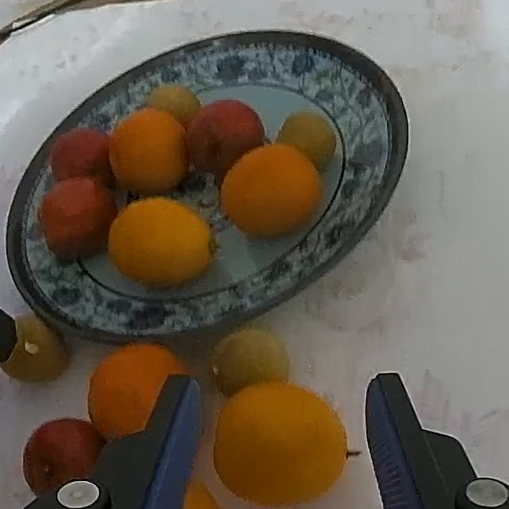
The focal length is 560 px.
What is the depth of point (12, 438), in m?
0.182
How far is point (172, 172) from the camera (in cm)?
21.7
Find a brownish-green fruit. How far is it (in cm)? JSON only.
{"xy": [252, 355], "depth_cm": 15.9}
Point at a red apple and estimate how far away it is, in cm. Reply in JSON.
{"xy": [63, 449], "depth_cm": 14.5}
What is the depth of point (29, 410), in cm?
18.8
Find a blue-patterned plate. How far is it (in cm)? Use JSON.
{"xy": [273, 72], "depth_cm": 26.2}
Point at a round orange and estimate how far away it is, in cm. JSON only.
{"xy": [148, 140], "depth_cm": 21.1}
